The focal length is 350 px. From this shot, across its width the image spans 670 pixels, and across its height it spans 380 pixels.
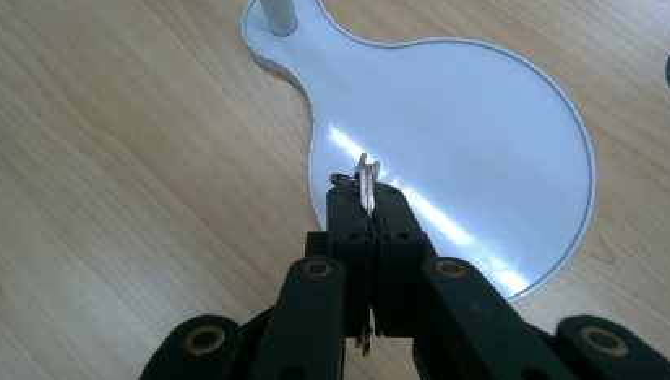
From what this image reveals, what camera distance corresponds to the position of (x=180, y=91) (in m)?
0.249

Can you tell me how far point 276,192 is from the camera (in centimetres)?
23.2

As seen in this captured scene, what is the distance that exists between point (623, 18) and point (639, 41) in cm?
1.8

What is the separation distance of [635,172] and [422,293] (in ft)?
0.732

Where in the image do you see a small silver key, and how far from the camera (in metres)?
(362, 177), 0.105 metres

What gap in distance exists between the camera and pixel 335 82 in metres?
0.228

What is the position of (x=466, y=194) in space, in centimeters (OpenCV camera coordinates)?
(7.9, 0.2, 21.2)

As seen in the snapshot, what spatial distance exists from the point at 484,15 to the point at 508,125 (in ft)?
0.272

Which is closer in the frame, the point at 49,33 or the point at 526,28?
the point at 526,28

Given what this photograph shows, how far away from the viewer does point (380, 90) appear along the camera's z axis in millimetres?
225

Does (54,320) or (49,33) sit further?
(49,33)

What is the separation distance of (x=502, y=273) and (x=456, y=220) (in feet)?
0.129

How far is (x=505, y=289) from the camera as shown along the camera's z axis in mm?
201

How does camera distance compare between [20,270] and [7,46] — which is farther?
[7,46]

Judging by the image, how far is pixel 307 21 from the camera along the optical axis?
23.7 centimetres

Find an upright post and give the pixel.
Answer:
[278,12]

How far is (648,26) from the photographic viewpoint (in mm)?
229

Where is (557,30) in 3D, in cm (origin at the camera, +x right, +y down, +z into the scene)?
(14.7, -10.6, 23.4)

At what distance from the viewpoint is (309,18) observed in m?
0.237
